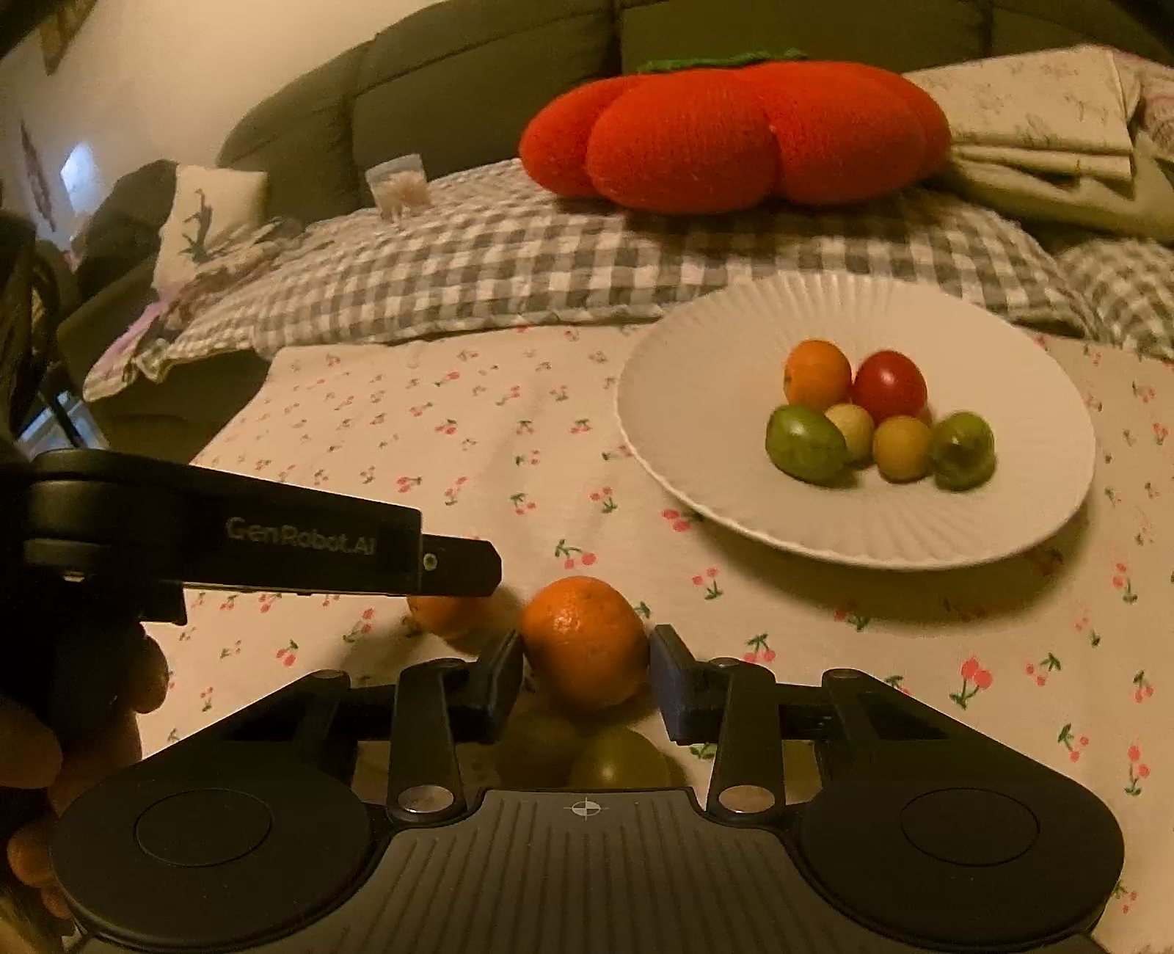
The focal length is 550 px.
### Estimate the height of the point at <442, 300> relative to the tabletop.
~1.2 inches

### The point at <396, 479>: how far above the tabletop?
~0.0 inches

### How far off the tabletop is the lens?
~6.4 inches

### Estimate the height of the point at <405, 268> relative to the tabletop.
~2.1 inches

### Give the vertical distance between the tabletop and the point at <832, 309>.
~1.0 inches

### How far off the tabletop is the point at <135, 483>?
~5.4 inches

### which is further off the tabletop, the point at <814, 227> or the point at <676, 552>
The point at <814, 227>

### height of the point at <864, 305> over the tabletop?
~1.1 inches

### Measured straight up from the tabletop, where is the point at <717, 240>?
~1.6 inches

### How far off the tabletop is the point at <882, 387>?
~1.1 inches

